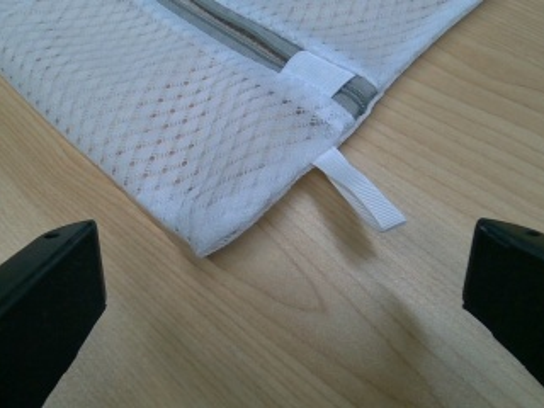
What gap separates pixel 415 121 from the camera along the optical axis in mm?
149

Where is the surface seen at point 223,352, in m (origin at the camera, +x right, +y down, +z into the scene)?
(-0.014, 0.043, 0.106)

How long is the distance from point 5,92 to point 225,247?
0.376ft

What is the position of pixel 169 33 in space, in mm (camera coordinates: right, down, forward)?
(-45, -75, 160)

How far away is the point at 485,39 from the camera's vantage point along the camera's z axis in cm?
17.1

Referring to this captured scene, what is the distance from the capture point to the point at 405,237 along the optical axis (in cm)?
12.7

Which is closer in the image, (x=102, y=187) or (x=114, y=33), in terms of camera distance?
(x=102, y=187)

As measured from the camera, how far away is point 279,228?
4.94 inches

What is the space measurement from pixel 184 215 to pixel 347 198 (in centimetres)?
5.5

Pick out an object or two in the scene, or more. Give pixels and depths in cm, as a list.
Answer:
- small white strap (361, 189): 12.7 cm

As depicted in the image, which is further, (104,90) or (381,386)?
(104,90)

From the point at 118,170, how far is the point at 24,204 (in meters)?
0.034

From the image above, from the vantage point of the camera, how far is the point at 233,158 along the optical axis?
0.432ft

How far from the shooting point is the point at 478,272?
8.4 cm

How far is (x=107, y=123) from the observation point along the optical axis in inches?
5.40

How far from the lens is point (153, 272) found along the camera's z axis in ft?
0.377

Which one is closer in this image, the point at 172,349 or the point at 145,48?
the point at 172,349

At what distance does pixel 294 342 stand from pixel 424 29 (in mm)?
144
